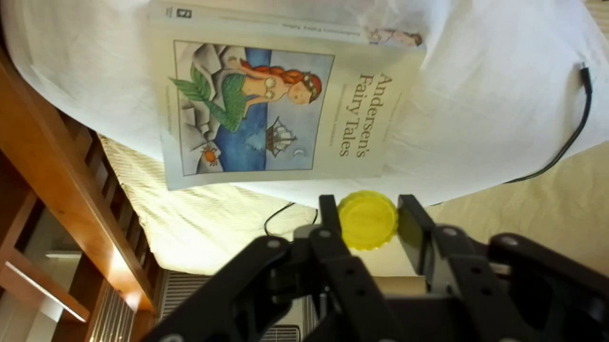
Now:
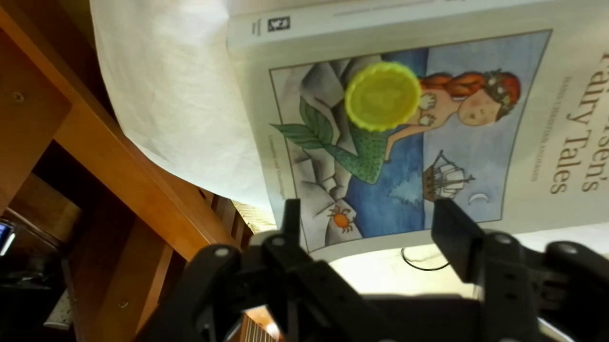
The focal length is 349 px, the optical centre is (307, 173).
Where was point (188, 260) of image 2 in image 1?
[52, 212]
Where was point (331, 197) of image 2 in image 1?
[204, 138]
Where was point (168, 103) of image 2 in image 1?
[88, 47]
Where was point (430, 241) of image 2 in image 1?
[268, 178]
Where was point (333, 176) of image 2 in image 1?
[207, 123]
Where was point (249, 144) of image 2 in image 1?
[148, 92]
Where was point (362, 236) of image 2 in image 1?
[223, 170]
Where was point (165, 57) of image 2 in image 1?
[96, 14]
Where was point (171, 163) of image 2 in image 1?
[73, 97]
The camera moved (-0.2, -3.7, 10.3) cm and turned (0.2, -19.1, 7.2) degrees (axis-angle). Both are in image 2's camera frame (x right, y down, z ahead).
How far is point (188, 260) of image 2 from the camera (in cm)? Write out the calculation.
In image 1: (52, 212)
Lens distortion: small
Without the rotation = (52, 212) rotated by (-0.2, 19.1, -7.2) degrees = (205, 227)
Disparity in y = 227 - 260 = -33 px
Pixels from centre = 227 - 173 = 54 px
Depth = (focal length * move down - pixels from centre * move ahead) / disparity = (349 * (-3.7) - 54 * 10.3) / (-33) = (-1291.3 - 556.2) / (-33) = -1847.5 / (-33) = 56.0 cm
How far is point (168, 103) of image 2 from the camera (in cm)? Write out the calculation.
In image 1: (88, 47)
Lens distortion: small
Without the rotation = (88, 47) rotated by (-0.2, 19.1, -7.2) degrees = (215, 83)
Disparity in x = 215 - 168 = 47 px
Pixels from centre = 215 - 307 = -92 px
Depth = (focal length * move right - pixels from centre * move ahead) / disparity = (349 * (-0.2) - (-92) * 10.3) / 47 = (-69.8 - (-947.6)) / 47 = 877.8 / 47 = 18.7 cm
